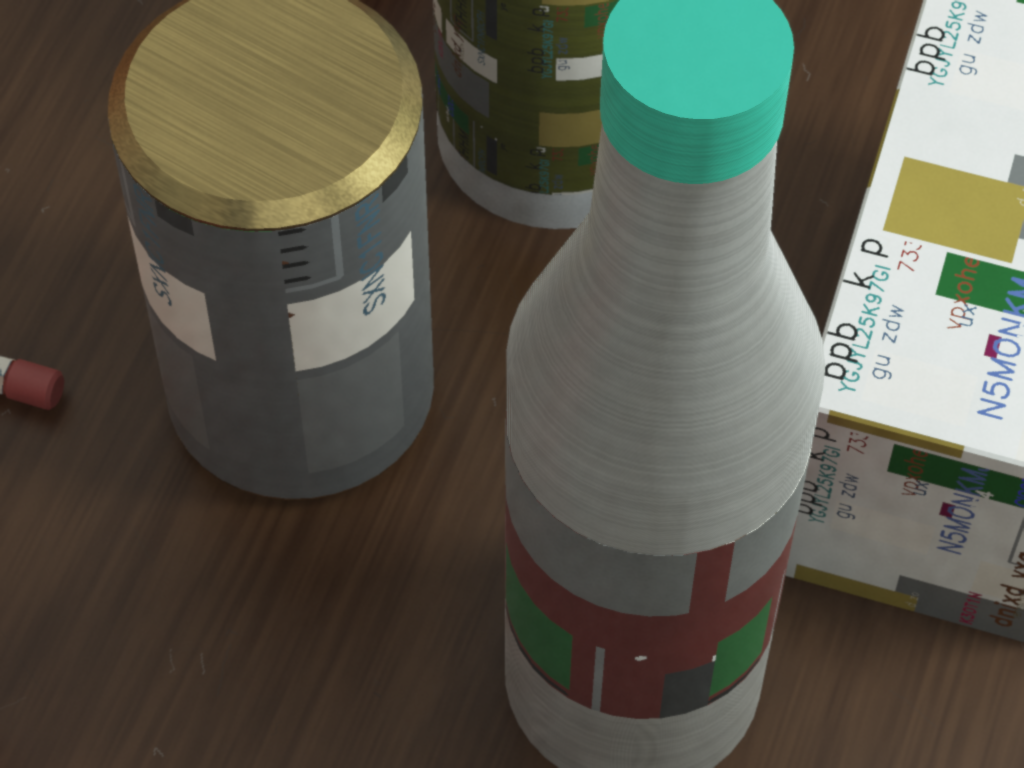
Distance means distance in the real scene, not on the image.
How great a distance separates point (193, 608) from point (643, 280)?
211mm

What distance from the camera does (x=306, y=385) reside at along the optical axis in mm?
578

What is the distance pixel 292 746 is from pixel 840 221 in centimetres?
20.1

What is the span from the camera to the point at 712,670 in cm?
54.0

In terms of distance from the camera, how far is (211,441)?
0.61 metres

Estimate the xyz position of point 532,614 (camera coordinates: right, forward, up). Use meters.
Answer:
(0.004, 0.538, -0.048)

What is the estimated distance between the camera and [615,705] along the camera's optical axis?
0.55m

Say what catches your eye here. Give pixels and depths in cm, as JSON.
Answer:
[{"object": "bottle", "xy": [661, 407], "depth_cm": 45.7}]

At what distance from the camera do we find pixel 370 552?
2.032 feet

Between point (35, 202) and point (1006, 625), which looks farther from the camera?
point (35, 202)

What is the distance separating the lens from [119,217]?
0.67 meters

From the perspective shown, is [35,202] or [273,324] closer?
[273,324]

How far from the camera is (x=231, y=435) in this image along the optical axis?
60.1cm

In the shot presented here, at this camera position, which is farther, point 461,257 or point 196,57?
point 461,257

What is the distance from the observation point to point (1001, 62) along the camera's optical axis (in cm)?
60.0

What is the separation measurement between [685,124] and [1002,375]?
178 mm

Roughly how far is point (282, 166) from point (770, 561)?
0.13m

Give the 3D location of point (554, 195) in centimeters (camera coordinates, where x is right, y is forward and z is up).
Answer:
(1.1, 65.7, 4.8)
